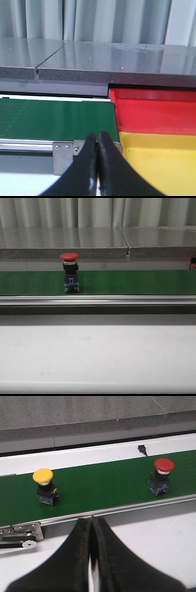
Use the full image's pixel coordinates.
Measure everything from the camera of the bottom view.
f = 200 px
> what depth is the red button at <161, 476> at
41 centimeters
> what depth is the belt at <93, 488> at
45 centimeters
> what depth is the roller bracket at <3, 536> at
38 centimeters
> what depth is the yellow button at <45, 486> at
38 centimeters
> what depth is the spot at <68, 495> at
44 centimeters
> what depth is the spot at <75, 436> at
65 centimeters
